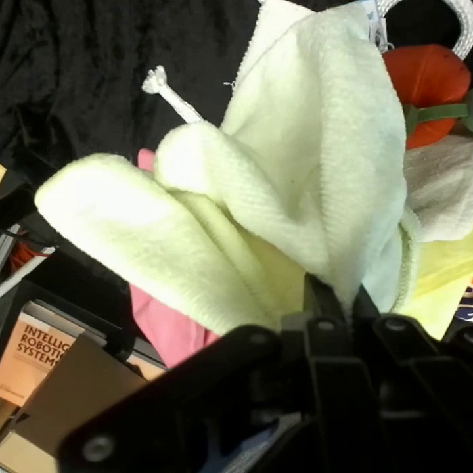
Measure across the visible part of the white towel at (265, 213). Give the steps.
Physical size ≈ 10.4 cm
Edges: (145, 290), (403, 126)
Size in the image = √((403 - 145)² + (290 - 126)²) = 306 px
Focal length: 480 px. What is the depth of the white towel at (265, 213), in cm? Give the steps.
Depth = focal length × physical size / size in the image = 480 × 10.4 / 306 = 16.3 cm
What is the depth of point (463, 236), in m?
0.37
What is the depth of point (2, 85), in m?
0.46
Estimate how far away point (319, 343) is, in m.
0.12
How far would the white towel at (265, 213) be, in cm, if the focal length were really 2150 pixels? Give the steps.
Depth = focal length × physical size / size in the image = 2150 × 10.4 / 306 = 73.1 cm
